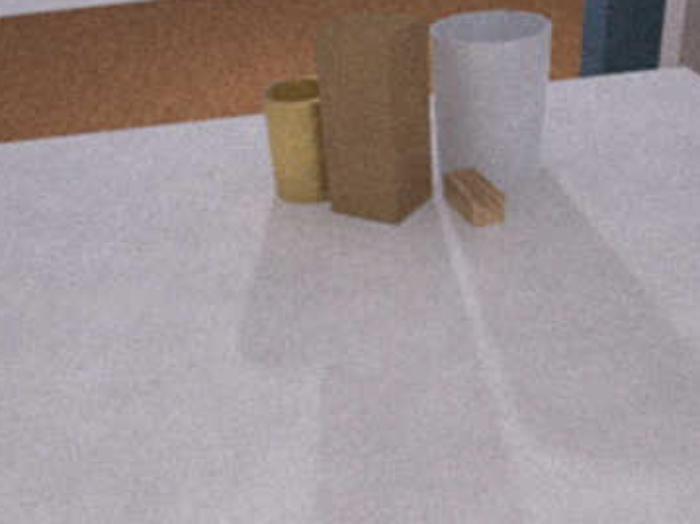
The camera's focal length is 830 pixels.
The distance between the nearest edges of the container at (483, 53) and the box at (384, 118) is 3.3 cm.
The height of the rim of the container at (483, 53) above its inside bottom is 14.0 cm.
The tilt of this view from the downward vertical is 60 deg.
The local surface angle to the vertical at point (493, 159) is 2 deg.
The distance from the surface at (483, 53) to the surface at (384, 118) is 11.9 cm.
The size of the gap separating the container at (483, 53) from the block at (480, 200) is 0.8 cm.
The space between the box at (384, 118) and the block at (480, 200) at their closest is 1.1 cm.
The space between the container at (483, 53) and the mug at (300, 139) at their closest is 9.1 cm.
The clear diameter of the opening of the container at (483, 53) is 11.2 cm.
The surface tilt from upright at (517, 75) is 1 deg.
